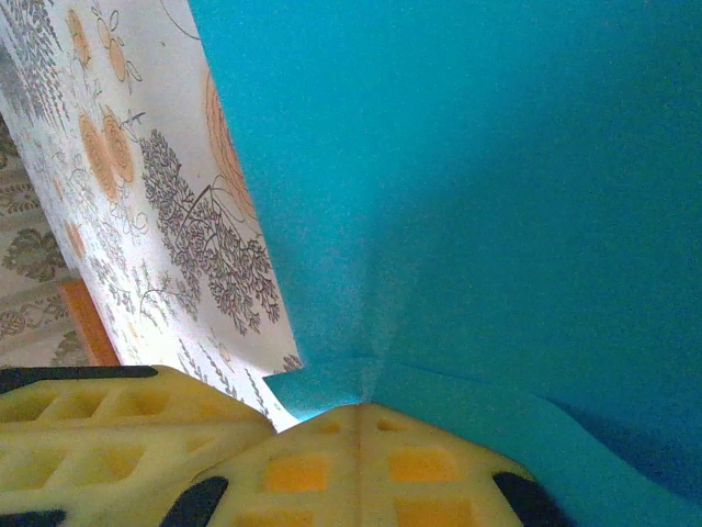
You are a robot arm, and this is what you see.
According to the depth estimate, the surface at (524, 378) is 60 millimetres from the camera.
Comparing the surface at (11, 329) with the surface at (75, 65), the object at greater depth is the surface at (11, 329).
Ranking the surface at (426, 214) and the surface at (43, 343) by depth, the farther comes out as the surface at (43, 343).
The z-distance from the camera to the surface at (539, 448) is 61 millimetres.
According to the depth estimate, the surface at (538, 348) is 57 millimetres from the camera.
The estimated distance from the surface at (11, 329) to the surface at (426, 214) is 630 millimetres.
